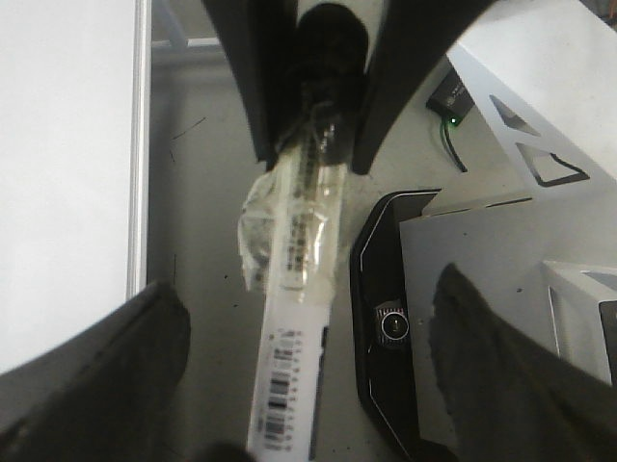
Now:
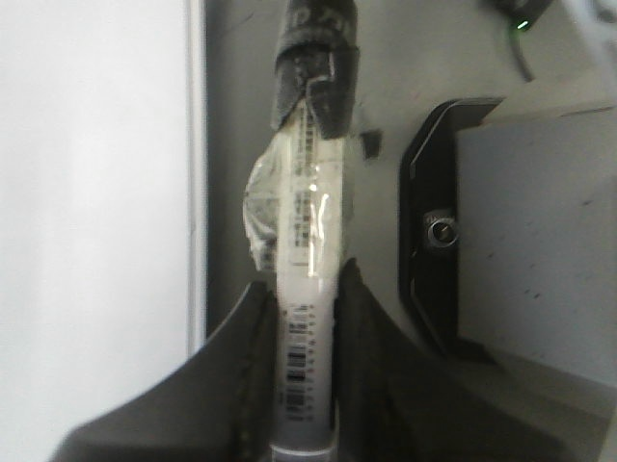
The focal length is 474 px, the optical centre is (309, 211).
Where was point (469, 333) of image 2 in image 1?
[431, 432]
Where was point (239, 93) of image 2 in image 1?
[187, 193]
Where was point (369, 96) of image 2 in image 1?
hidden
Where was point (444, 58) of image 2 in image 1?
[383, 154]
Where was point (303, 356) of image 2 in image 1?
moved
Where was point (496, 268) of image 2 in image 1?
hidden
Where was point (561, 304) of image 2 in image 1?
hidden
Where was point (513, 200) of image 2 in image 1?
hidden
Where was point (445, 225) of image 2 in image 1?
[397, 317]
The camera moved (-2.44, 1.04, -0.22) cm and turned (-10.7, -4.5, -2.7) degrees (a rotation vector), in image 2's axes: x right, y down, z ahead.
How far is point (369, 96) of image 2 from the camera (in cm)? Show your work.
In image 1: hidden, so can't triangulate
Depth ≈ 94.5 cm
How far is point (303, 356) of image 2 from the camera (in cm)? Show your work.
In image 1: it moved, so can't triangulate
Depth ≈ 10.8 cm
